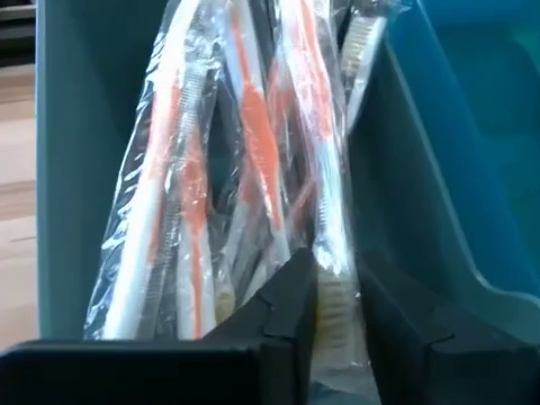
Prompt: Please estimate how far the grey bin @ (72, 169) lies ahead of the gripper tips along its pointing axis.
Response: About 2 centimeters.

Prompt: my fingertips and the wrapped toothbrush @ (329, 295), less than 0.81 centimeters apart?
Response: Nope.

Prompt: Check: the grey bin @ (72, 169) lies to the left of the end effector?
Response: Yep.

